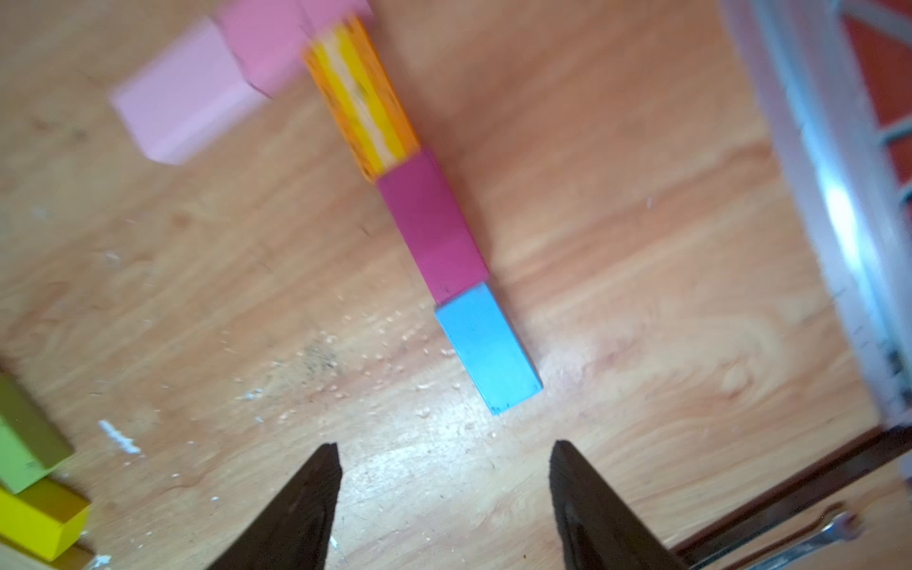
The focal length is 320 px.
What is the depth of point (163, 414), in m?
0.186
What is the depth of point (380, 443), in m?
0.180
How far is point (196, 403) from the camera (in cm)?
18.4
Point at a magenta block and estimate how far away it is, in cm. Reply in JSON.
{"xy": [413, 186], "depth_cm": 14.1}
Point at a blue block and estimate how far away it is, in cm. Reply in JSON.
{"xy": [476, 327], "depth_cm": 15.0}
